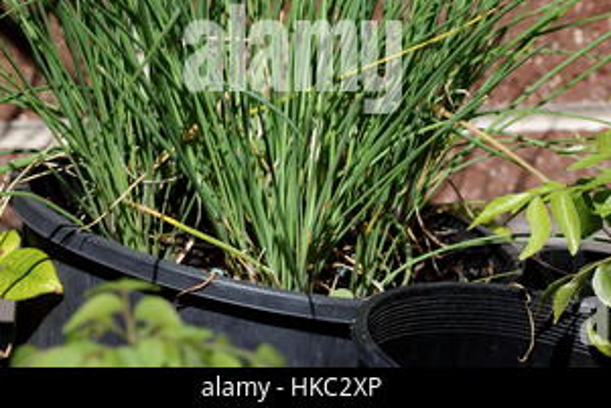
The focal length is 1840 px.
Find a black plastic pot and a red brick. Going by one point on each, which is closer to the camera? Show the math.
Black plastic pot: at (189, 291), depth ≈ 76.2 cm
Red brick: at (581, 37), depth ≈ 106.8 cm
Compare the depths: 76.2 < 106.8
Closer to the camera: black plastic pot
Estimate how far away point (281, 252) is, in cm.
79.5
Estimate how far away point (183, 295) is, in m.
0.77
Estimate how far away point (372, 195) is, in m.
0.81
